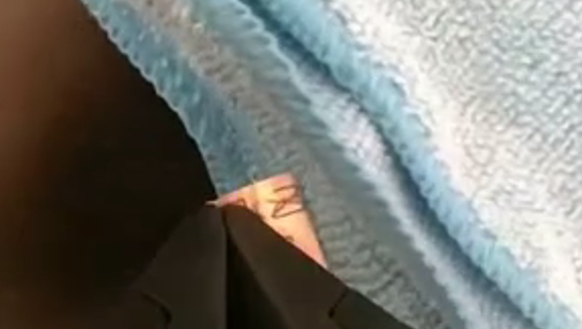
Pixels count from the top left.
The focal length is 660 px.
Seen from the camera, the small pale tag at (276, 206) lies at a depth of 10.4 cm.
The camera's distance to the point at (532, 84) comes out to 12.5 cm.
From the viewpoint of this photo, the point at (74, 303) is 10.1 cm away.
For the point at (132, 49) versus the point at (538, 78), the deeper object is the point at (538, 78).
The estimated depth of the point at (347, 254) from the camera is 11.6 cm.
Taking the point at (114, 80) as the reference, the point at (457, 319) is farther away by 2.2 cm.
